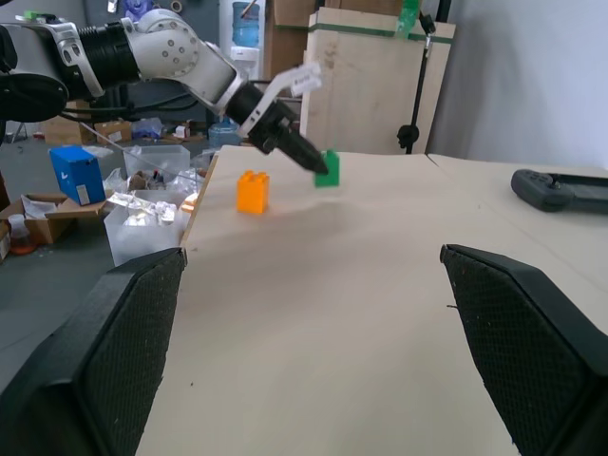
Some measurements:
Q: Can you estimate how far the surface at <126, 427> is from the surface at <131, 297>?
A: I'd say 0.023 m.
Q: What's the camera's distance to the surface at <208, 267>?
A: It's about 0.334 m away.
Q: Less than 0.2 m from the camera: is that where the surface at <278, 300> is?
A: no
